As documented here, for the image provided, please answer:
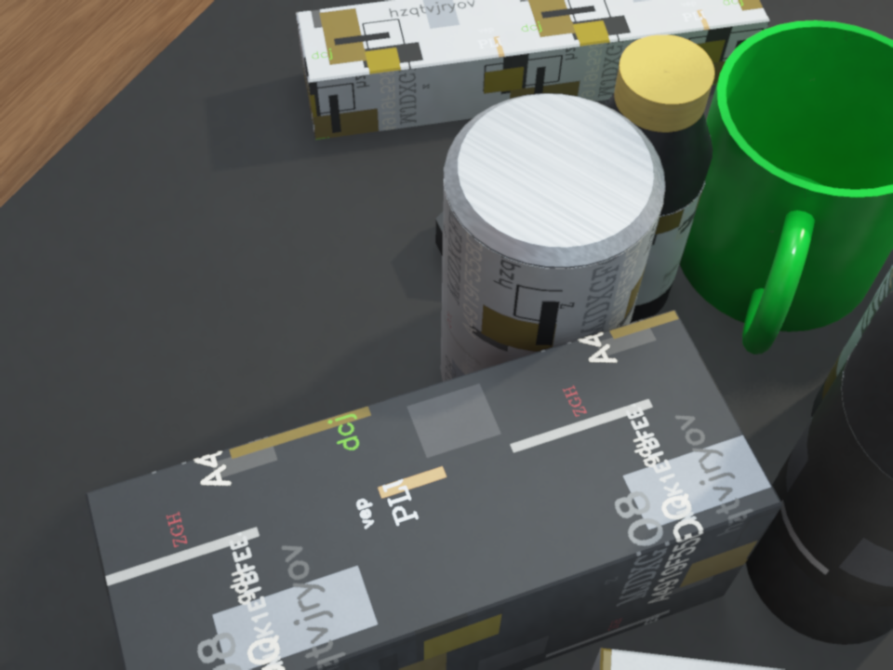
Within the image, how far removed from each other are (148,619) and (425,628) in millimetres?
75

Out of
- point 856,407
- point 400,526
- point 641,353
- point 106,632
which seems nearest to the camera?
point 856,407

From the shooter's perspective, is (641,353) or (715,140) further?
(715,140)

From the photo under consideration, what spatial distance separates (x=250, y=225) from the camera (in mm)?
486

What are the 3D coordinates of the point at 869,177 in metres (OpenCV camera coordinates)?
(0.170, -0.063, 0.470)

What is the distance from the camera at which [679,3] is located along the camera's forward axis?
50.5cm

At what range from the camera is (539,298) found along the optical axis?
347 millimetres

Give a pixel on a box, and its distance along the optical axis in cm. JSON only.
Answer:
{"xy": [446, 520], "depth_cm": 33.2}

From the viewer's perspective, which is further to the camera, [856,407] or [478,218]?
[478,218]

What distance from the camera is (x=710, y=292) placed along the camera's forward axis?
18.24 inches

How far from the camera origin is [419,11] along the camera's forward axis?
0.500 meters

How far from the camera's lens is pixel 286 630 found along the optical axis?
12.41 inches

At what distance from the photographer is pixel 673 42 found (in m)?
0.378

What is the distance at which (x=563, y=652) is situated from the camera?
0.391 meters

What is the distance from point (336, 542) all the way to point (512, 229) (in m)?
0.102

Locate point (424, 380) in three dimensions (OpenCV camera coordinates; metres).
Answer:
(-0.008, 0.017, 0.449)

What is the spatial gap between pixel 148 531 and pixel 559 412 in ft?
0.406

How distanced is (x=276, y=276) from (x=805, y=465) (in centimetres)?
22.4
